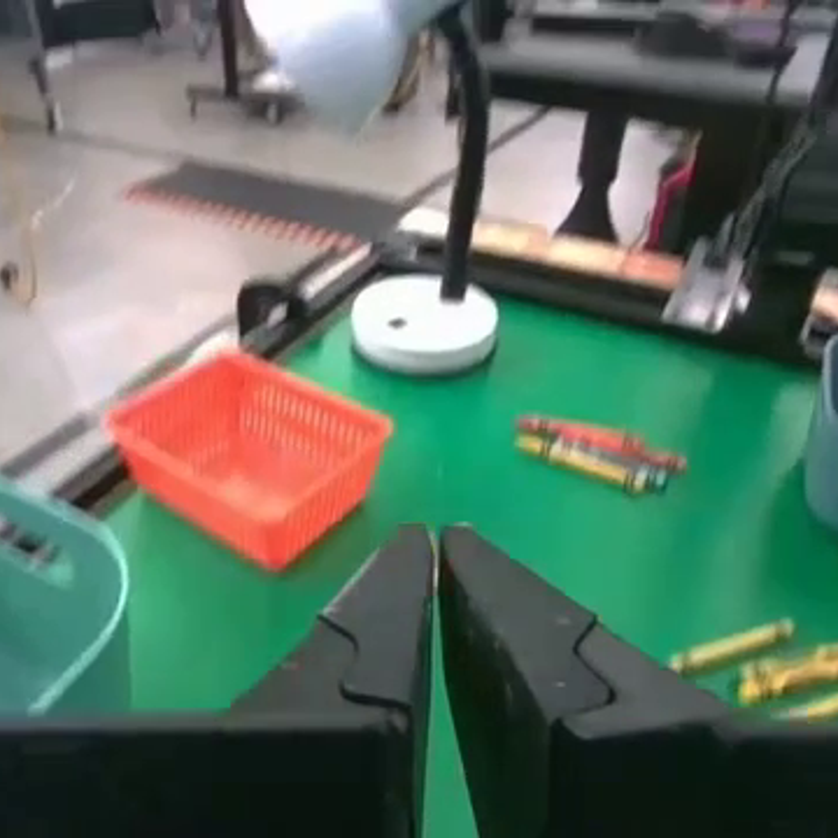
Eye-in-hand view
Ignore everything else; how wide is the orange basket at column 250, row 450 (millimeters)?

Just about 162 millimeters.

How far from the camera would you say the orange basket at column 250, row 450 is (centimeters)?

53.5 centimeters, roughly.

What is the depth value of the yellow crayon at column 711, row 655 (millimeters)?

393 millimeters.

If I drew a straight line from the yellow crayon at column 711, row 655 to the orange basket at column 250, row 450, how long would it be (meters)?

Roughly 0.316 meters in a straight line.

